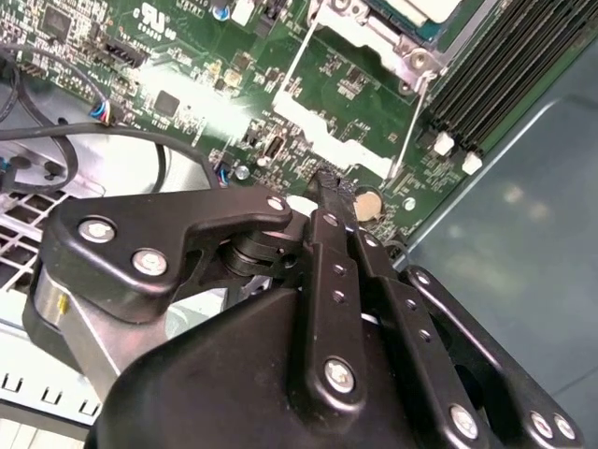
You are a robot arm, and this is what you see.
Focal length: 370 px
What is the distance between the camera and the spot at <510, 256>? I need it in inches. Reply in plain English.
Around 6.5 inches.

I want the depth gap: how far behind the spot at <562, 44> is the spot at <124, 146>? I need it in inches. Reply in plain English.
Roughly 1.6 inches.

Depth comparison between the spot at <573, 409> and the spot at <476, 210>: which is farther? Reply in plain English.
The spot at <476, 210>, it's more distant.

Depth reading at the spot at <463, 404>? I need it in inches. Reply in plain English.
It's 2.7 inches away.

